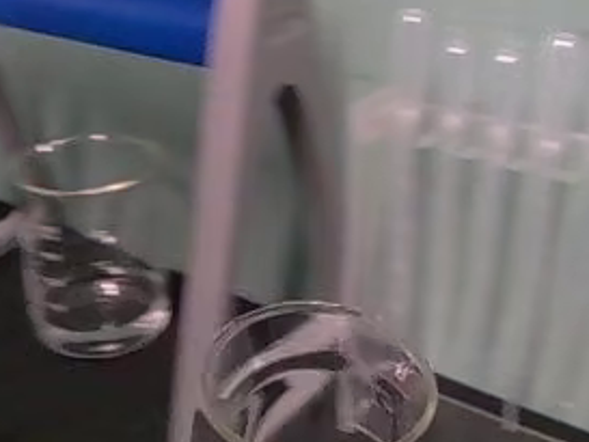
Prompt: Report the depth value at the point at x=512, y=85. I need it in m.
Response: Estimated at 0.365 metres.

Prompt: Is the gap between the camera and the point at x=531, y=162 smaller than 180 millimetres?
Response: Nope

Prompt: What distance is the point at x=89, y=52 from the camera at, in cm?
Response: 59.5 centimetres or so.

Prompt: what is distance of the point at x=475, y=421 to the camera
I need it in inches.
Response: I'd say 18.8 inches.

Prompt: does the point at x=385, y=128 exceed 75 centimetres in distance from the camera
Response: Nope

